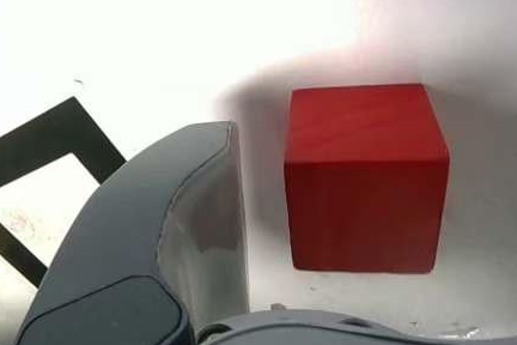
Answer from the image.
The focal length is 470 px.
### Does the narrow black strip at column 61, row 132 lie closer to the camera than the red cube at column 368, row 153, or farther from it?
Farther

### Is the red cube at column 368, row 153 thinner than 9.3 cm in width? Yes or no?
Yes

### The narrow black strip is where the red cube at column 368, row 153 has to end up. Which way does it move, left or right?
Left

